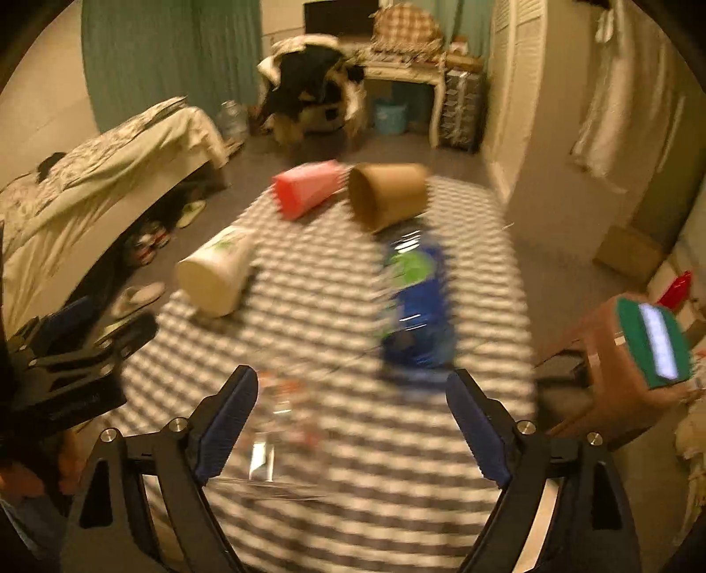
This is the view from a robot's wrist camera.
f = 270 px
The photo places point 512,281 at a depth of 10.8 inches.
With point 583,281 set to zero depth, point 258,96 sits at 55.5 inches.
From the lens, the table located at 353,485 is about 6.1 inches away.
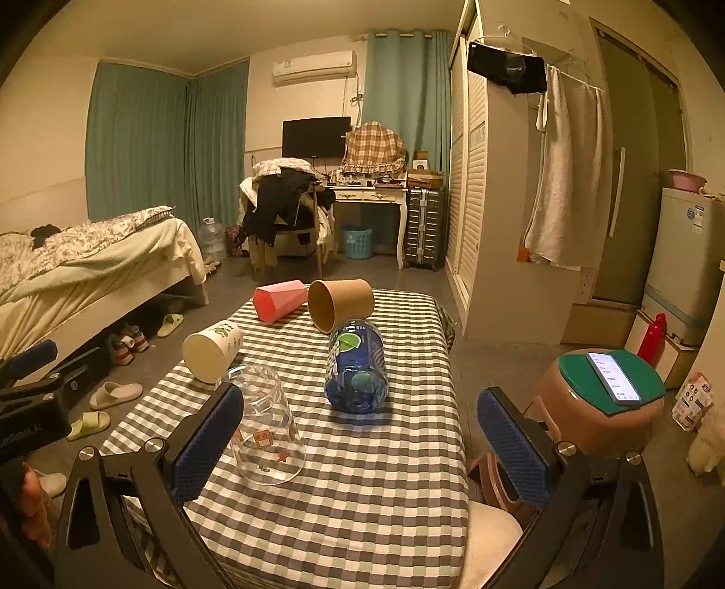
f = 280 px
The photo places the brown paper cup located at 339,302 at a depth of 16.9 inches.
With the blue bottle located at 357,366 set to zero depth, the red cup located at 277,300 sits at 7.7 inches.
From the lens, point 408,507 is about 7.2 inches away.
